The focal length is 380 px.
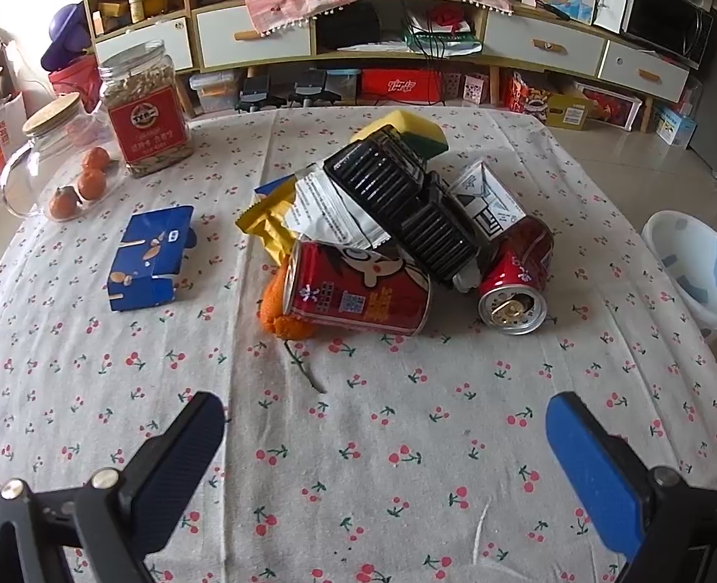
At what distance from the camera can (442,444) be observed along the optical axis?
0.214 meters

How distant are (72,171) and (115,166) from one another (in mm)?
96

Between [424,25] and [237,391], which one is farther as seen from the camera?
[424,25]

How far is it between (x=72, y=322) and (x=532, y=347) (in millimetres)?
378

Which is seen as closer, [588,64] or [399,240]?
[399,240]

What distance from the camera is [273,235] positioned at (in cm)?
28.7

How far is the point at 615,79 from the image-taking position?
1.041m

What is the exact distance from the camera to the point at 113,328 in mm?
264

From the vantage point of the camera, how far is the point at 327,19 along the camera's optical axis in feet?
3.278

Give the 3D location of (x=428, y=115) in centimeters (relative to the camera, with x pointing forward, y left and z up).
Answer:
(47.6, -9.2, 24.0)

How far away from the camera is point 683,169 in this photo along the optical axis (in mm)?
1072

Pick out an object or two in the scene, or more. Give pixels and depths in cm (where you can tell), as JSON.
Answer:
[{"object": "yellow-green sponge", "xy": [406, 130]}, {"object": "milk carton", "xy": [487, 202], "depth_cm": 24.2}, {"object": "red cartoon can", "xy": [359, 292], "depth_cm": 22.2}, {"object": "black plastic tray", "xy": [406, 204], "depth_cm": 22.4}, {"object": "cherry-print tablecloth", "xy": [399, 519], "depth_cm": 18.5}, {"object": "nut jar", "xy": [144, 111], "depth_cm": 34.5}]

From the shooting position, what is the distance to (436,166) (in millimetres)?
398

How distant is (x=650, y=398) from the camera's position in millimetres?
216

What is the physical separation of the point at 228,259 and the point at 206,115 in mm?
1154

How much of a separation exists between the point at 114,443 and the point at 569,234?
42.1 centimetres

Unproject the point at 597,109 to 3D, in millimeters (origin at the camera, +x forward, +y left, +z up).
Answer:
(1188, -944, 733)

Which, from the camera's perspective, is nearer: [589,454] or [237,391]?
[589,454]
